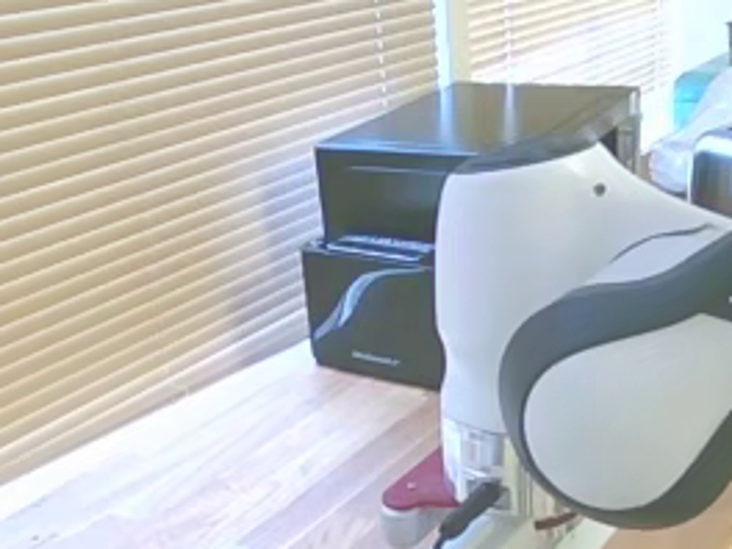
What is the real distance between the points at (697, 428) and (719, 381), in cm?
1.9
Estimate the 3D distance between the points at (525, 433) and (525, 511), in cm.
13.0
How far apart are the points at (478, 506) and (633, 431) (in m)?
0.15
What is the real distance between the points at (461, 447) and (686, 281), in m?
0.19
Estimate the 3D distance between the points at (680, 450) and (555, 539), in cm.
21.1
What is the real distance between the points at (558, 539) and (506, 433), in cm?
9.2
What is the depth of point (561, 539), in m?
0.60
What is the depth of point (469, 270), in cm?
50.2
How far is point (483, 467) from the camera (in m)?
0.54
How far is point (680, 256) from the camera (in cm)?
45.5
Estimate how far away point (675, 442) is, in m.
0.40
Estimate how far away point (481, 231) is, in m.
0.49
